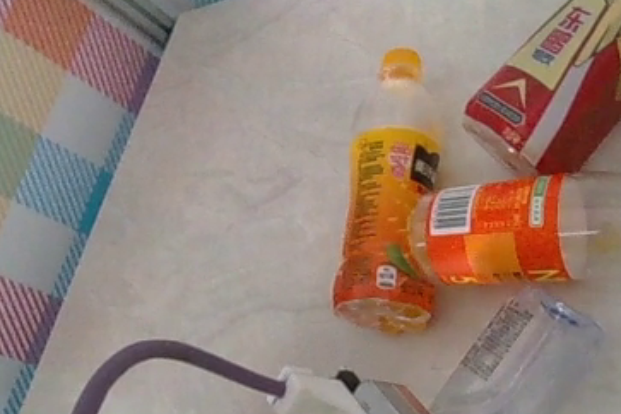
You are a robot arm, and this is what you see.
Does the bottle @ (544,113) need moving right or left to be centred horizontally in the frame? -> left
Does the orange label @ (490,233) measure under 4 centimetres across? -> no
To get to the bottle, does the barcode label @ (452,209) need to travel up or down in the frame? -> up
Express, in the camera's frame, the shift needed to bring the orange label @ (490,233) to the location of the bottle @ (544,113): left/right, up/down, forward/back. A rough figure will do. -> 3 centimetres to the right, 7 centimetres up, 0 centimetres forward
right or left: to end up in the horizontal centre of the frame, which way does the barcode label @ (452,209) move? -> left
